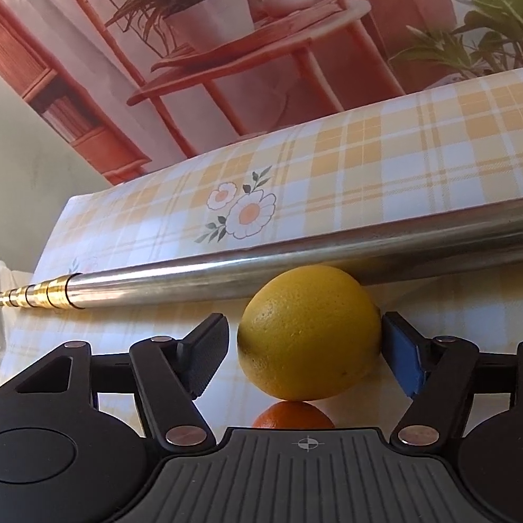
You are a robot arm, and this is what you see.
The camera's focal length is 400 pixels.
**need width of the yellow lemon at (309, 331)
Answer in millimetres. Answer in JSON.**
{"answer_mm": 50}

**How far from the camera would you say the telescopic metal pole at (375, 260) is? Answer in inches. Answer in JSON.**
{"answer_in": 6.8}

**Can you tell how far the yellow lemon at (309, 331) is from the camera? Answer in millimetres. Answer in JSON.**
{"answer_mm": 125}

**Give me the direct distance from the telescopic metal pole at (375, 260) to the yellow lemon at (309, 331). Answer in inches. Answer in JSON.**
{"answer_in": 2.4}

